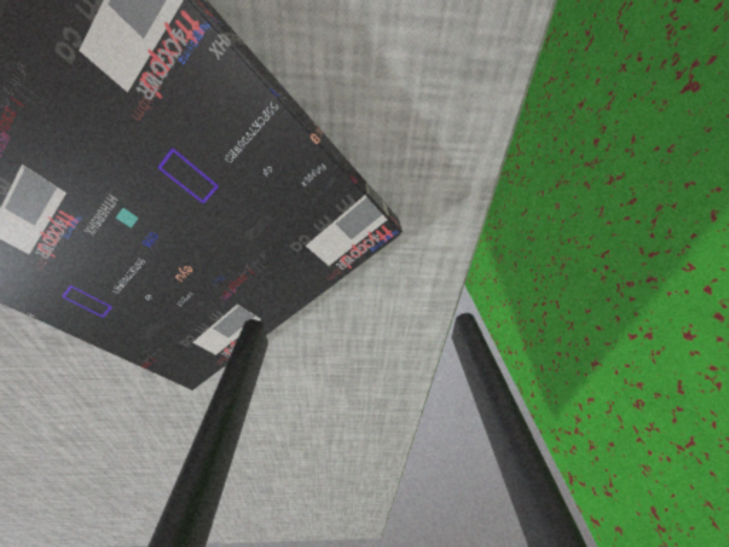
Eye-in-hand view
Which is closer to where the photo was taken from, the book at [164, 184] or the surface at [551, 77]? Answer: The book at [164, 184].
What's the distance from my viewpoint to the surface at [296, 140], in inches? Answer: ~3 in.
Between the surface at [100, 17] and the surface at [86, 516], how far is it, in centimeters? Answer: ~42 cm.
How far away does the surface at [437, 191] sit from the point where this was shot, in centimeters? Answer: ~11 cm.
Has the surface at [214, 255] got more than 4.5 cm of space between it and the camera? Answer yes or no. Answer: Yes.
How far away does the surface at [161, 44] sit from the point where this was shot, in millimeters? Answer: ~73 mm.
